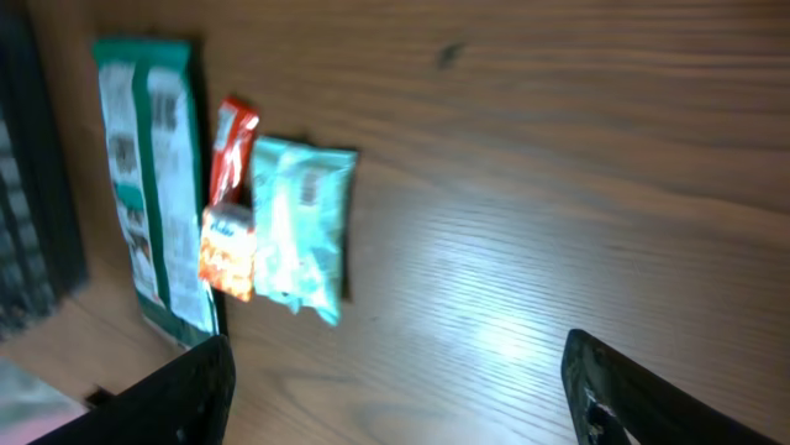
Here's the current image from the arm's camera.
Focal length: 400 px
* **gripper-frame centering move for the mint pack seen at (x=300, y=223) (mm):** left by 67, down by 51
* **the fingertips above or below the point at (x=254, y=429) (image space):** above
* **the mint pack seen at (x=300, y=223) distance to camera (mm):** 290
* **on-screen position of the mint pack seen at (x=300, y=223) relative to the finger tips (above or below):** above
